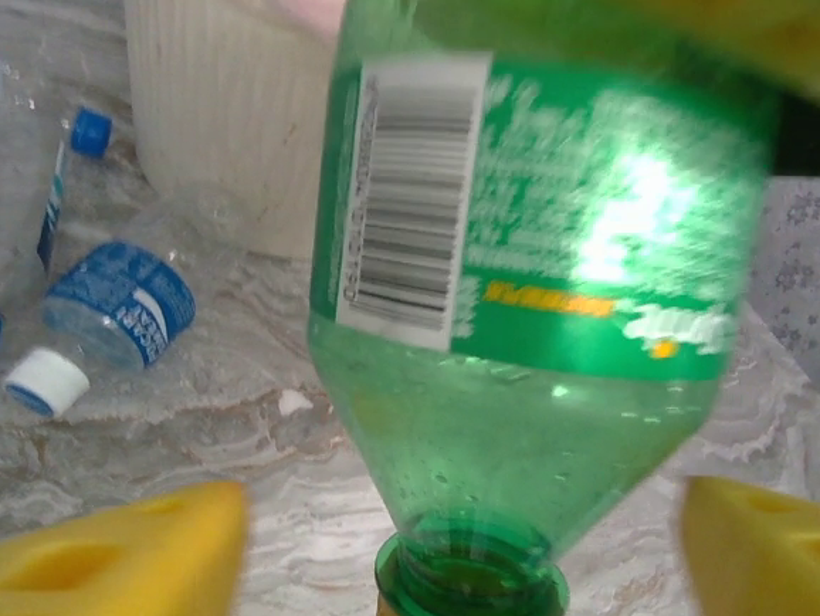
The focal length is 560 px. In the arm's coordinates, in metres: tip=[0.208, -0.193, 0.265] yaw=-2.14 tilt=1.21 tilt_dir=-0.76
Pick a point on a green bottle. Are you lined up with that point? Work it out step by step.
Green bottle: at (545, 169)
Going straight down, the gripper lands at: (460, 511)
Gap right in the picture ≈ -0.017 m (as if seen from straight overhead; perspective puts the point's pixel right of the landing spot)
Gap up in the picture ≈ 0.014 m
Picture right, in the arm's axes = (cos(yaw), sin(yaw)) = (cos(-2.14), sin(-2.14)) = (-0.539, -0.842)
Picture up, in the arm's axes = (-sin(yaw), cos(yaw)) = (0.842, -0.539)
Move = gap right × picture right + gap up × picture up = -0.017 × (-0.539, -0.842) + 0.014 × (0.842, -0.539) = (0.021, 0.007) m
New position = tip + move = (0.208, -0.193) + (0.021, 0.007) = (0.229, -0.186) m
Length of the move = √(0.021² + 0.007²) = 0.022 m
Lined up (within 0.02 m)? 0.022 ≥ 0.02, so no
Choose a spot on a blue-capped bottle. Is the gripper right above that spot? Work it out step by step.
Blue-capped bottle: at (112, 315)
Going straight down, the gripper lands at: (460, 511)
Gap right in the picture ≈ -0.105 m
Gap up in the picture ≈ 0.144 m
Picture right, in the arm's axes = (cos(yaw), sin(yaw)) = (cos(-2.14), sin(-2.14)) = (-0.539, -0.842)
Picture up, in the arm's axes = (-sin(yaw), cos(yaw)) = (0.842, -0.539)
Move = gap right × picture right + gap up × picture up = -0.105 × (-0.539, -0.842) + 0.144 × (0.842, -0.539) = (0.178, 0.011) m
New position = tip + move = (0.208, -0.193) + (0.178, 0.011) = (0.386, -0.182) m
Length of the move = √(0.178² + 0.011²) = 0.178 m
Lined up (within 0.02 m)? 0.178 ≥ 0.02, so no
